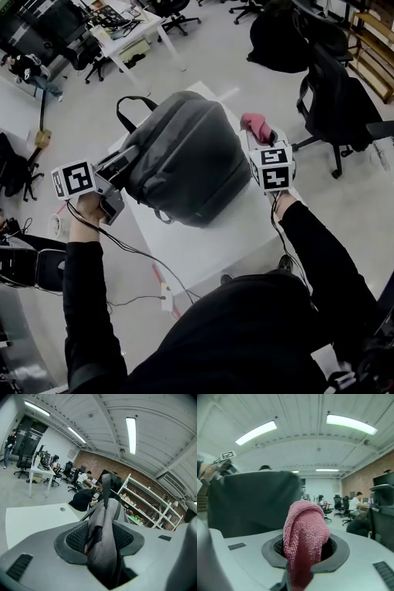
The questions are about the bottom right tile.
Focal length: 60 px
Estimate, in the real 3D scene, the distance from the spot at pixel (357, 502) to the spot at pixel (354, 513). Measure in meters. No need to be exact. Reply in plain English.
Looks like 0.4 meters.
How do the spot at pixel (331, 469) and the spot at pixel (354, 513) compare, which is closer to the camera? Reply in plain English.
It's the spot at pixel (354, 513).
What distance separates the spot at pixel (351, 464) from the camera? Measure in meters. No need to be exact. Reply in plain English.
The camera is 2.6 meters from the spot at pixel (351, 464).
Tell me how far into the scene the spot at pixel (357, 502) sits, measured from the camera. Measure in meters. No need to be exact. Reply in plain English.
About 1.5 meters from the camera.
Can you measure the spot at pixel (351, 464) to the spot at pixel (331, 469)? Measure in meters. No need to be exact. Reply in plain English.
Roughly 1.3 meters in a straight line.
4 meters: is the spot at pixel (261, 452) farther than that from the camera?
No.
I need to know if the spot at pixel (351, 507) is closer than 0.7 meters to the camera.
No.
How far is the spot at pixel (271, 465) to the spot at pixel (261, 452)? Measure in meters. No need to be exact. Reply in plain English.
I'd say 1.3 meters.
